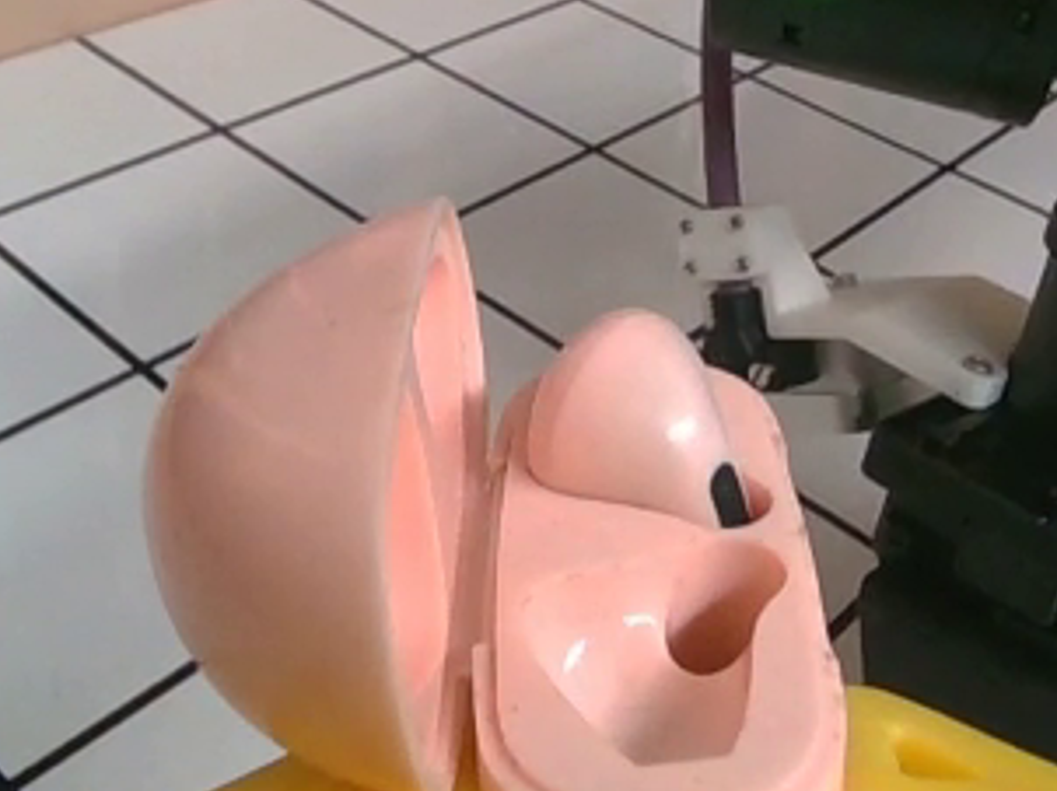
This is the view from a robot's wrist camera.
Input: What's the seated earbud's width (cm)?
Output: 1.3 centimeters
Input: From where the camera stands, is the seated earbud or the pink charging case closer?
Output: the pink charging case
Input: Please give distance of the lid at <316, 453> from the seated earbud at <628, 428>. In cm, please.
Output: 2.6 centimeters
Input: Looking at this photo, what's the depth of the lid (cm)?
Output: 6.9 centimeters
